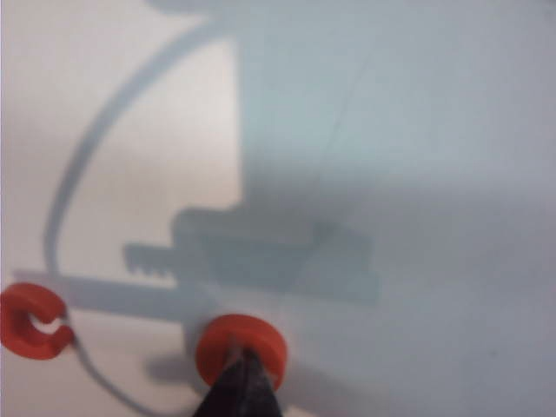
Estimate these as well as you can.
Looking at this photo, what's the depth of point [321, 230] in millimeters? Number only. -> 89
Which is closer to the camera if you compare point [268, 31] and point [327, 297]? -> point [268, 31]
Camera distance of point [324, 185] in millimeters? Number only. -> 84
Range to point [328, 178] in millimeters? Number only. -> 84
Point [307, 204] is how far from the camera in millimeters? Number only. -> 87
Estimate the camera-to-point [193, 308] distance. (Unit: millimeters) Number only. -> 104
